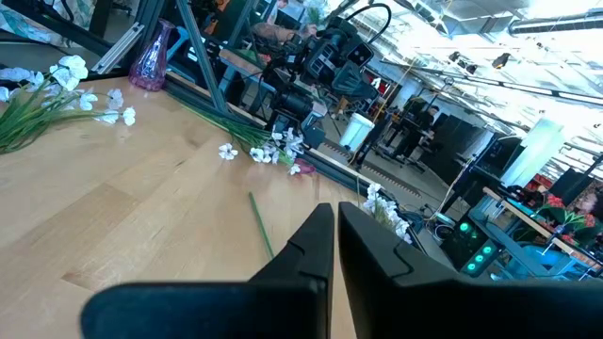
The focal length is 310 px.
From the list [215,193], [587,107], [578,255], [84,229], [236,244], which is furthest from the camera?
[587,107]

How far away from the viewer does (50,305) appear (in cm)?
21.1

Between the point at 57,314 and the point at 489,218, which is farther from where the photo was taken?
the point at 489,218

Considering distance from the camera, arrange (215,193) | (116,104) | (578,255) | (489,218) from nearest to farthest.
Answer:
(215,193), (116,104), (578,255), (489,218)

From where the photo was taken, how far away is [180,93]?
0.722 m

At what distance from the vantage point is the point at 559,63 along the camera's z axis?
4096mm

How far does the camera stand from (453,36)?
14.715 ft

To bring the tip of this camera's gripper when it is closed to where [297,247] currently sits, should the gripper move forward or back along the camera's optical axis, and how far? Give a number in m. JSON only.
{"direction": "back", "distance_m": 0.038}

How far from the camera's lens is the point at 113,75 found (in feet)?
2.091

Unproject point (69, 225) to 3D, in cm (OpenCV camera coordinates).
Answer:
(-20.8, 5.3, 27.2)

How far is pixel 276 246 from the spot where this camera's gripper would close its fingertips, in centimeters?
31.6

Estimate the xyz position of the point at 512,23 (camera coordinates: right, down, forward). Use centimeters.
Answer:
(277.8, -189.0, 396.5)

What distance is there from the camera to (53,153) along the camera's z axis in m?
0.342

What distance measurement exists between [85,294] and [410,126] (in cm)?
536.8

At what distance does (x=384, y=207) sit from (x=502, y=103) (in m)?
4.965

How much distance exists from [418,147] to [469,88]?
3.902 ft

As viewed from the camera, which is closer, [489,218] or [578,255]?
[578,255]

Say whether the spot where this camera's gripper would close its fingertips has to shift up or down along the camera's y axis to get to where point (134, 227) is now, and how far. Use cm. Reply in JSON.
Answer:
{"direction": "down", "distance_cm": 4.3}

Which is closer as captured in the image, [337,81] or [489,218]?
[337,81]

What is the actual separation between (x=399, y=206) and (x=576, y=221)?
309.0 centimetres

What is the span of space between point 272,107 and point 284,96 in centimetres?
5.3

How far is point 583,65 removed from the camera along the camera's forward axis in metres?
3.931

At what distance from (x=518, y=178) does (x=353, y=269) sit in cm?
454.7

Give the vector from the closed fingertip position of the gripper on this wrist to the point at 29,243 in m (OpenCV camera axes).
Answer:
(-0.226, 0.042, 0.132)

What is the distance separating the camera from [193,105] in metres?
0.724

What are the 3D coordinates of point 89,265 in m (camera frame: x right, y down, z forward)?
(-0.174, 0.081, 0.251)

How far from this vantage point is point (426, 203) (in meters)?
4.859
